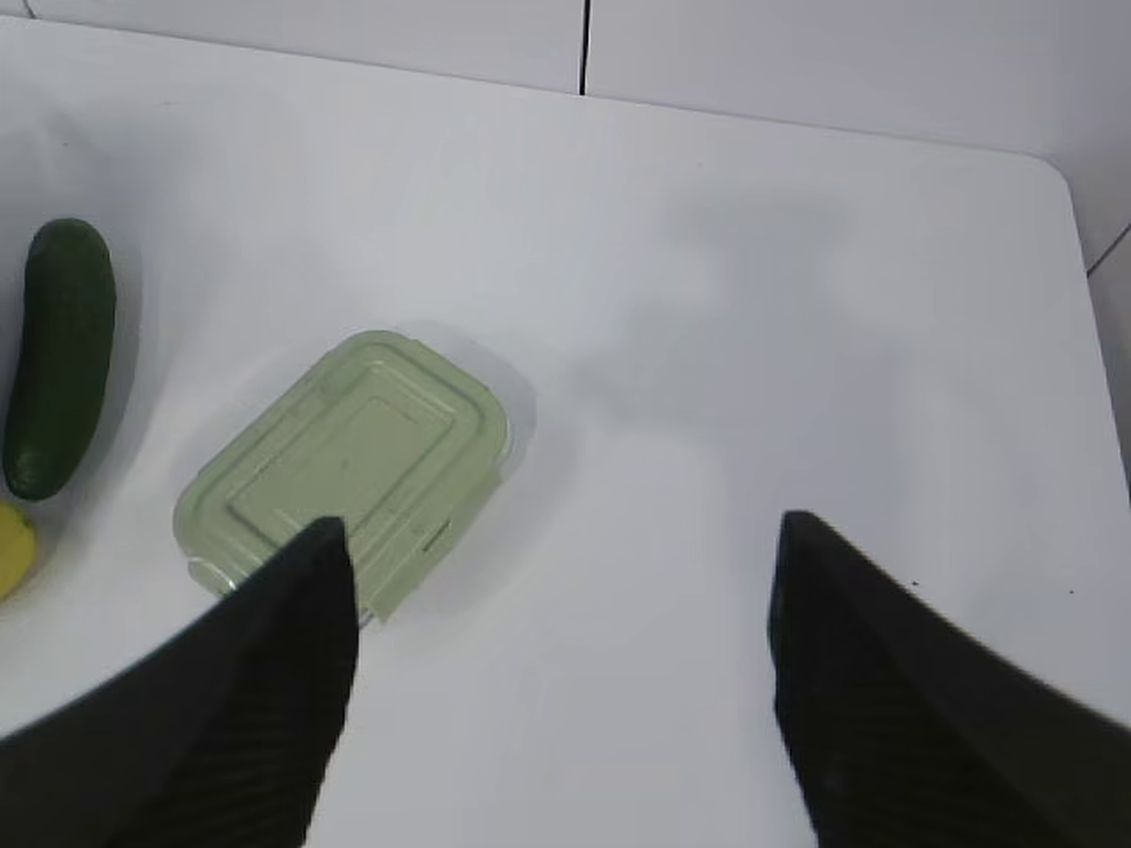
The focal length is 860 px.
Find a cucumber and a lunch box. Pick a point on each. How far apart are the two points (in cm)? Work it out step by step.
Cucumber: at (55, 354), depth ≈ 43.6 cm
Lunch box: at (347, 467), depth ≈ 38.3 cm
Offset in the image plane ≈ 16.6 cm
Depth offset = 43.6 − 38.3 = 5.3 cm
Straight-line distance = √(offset in the image plane² + depth offset²) = √(16.6² + 5.3²) = 17.4 cm
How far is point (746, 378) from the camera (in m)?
0.480
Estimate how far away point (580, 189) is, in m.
0.550
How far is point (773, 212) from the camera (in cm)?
54.2
